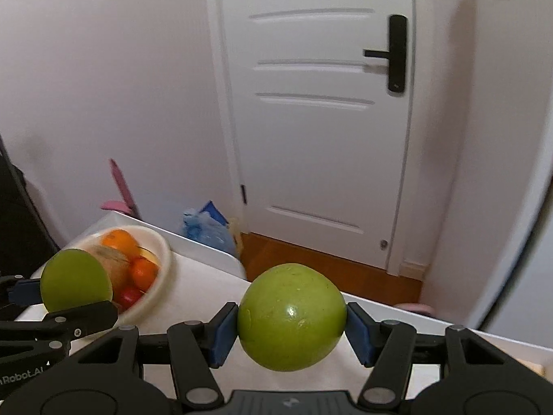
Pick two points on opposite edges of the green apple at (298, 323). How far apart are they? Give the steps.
Actual size ≈ 4.5 cm
Opposite edges: (245, 293), (335, 345)
Size in pixels = sqrt((335 - 245)^2 + (345 - 293)^2) = 104 px
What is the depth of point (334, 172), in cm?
122.2
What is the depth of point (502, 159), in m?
0.33
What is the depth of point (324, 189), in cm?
129.9
